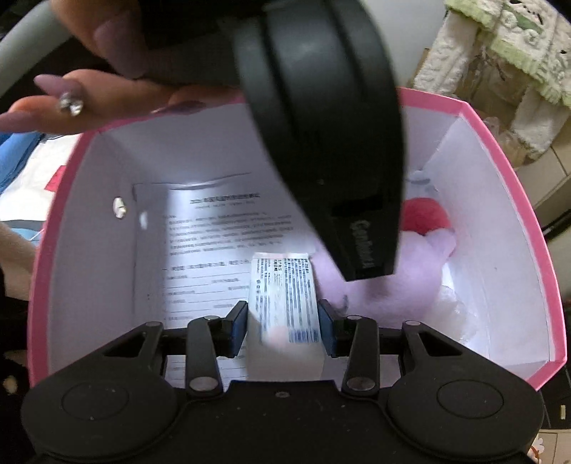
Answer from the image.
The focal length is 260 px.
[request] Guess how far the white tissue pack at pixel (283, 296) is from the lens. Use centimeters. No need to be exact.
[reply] 15 centimeters.
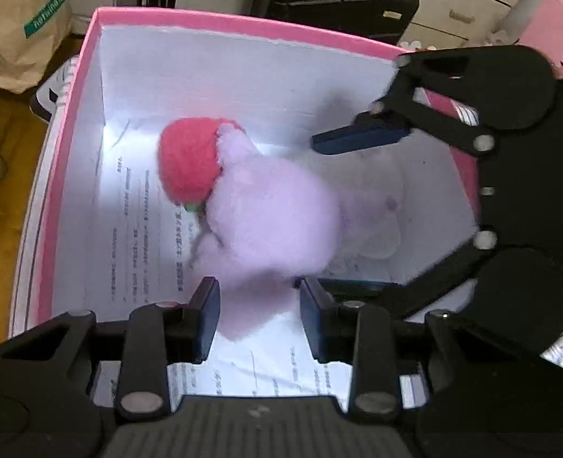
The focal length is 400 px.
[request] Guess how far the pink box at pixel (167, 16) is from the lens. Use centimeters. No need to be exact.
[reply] 18 centimeters.
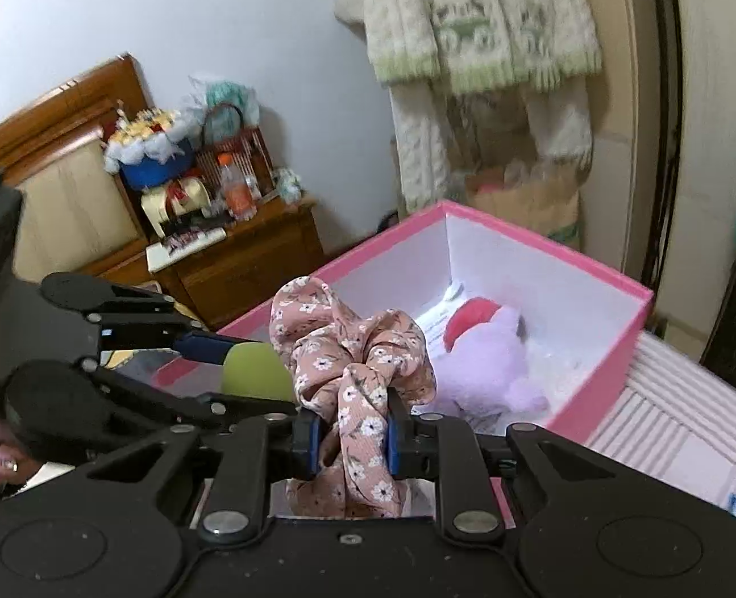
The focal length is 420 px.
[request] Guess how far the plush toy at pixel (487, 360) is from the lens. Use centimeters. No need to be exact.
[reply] 29 centimeters.
